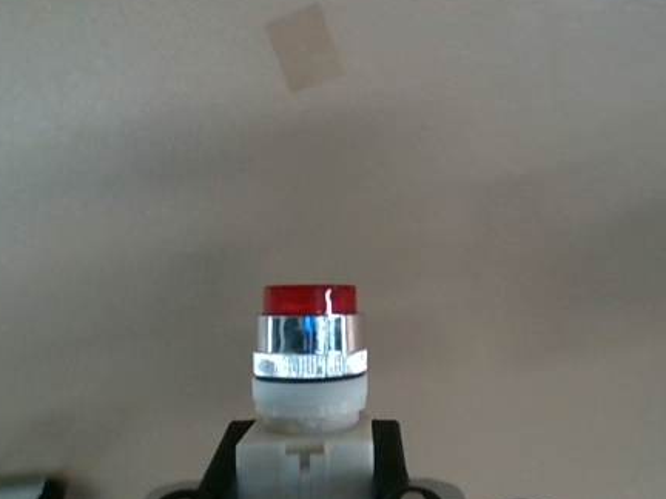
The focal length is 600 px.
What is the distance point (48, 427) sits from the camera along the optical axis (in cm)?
32.3

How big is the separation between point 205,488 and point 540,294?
184 mm

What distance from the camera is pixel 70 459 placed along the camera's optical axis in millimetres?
328

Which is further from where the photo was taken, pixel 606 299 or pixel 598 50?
pixel 606 299

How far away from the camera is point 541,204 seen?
9.87 inches

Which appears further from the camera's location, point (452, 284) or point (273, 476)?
point (452, 284)

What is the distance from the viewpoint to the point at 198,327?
11.46 inches

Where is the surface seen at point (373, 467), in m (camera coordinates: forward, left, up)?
(0.135, -0.009, -0.049)

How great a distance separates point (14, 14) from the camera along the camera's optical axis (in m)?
0.252

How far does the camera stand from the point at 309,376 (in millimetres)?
140

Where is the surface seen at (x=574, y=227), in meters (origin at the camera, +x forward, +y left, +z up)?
(0.252, -0.104, 0.010)

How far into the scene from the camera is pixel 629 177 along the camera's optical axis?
242mm

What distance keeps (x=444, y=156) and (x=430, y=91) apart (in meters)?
0.027

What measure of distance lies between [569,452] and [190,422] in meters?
0.190

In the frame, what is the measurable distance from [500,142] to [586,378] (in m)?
0.119

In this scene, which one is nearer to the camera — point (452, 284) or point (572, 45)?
point (572, 45)

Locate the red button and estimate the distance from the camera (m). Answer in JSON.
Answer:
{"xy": [307, 370], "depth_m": 0.140}

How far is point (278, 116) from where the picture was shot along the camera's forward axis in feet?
0.827
